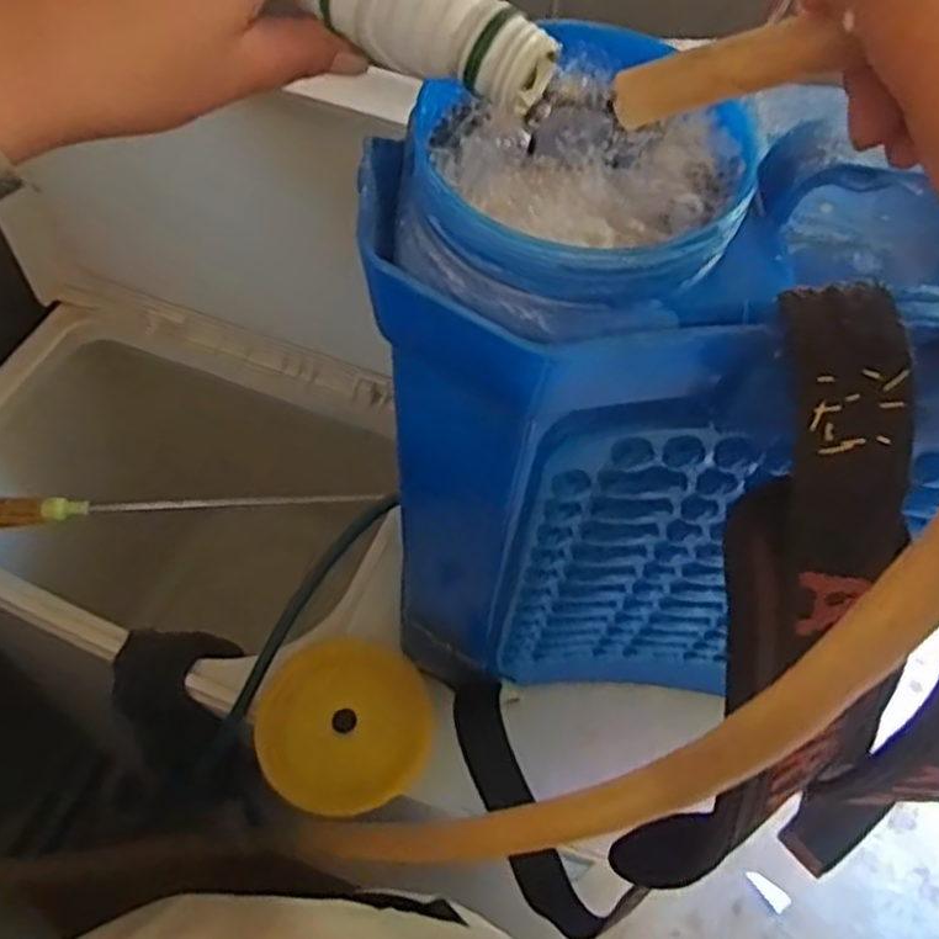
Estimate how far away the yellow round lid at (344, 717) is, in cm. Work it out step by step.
Edge pixels: (253, 727), (433, 727)
Physical size ≈ 13.5 cm
Size in pixels = 433 - 253 = 180 px
Focal length ≈ 850 px
Depth = focal length · physical size / size in pixels = 850 · 13.5 / 180 = 63.8 cm
